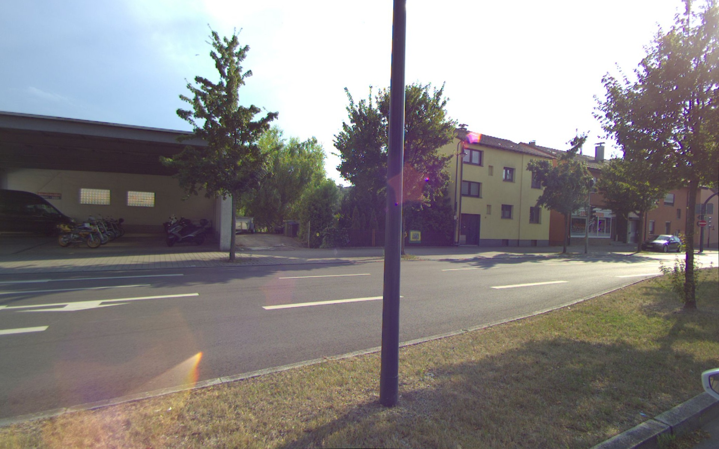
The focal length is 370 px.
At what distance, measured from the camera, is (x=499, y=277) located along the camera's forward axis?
10816 millimetres

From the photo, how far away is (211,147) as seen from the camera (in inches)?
540

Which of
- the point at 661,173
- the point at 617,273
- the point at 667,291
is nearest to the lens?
the point at 661,173

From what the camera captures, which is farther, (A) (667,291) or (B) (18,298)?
(A) (667,291)

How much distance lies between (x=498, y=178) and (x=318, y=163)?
539 inches

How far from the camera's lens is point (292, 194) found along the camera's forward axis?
92.8ft

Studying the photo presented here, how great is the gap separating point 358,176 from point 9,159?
25.5 meters

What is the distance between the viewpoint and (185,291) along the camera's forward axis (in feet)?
25.3

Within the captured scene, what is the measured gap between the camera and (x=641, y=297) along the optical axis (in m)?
7.45

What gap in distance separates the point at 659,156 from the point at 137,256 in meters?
15.5

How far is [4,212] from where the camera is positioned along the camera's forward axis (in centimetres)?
2121

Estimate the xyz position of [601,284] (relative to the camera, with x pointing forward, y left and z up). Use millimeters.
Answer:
(9733, -6321, -1465)

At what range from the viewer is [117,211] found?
3148cm

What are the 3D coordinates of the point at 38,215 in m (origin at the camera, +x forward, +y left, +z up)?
(22.65, 19.88, 0.70)

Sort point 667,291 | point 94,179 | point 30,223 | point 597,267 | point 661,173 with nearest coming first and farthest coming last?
point 661,173 → point 667,291 → point 597,267 → point 30,223 → point 94,179

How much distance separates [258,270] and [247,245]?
23.4 feet

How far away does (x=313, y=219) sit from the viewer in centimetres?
2322

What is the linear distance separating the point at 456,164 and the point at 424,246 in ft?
21.5

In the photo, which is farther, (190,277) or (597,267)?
(597,267)

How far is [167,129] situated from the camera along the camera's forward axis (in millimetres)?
16270

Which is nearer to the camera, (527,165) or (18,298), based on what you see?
(18,298)

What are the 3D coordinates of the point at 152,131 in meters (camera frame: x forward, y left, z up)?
(15.87, 9.00, 3.97)

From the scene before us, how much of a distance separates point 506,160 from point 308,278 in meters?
22.7
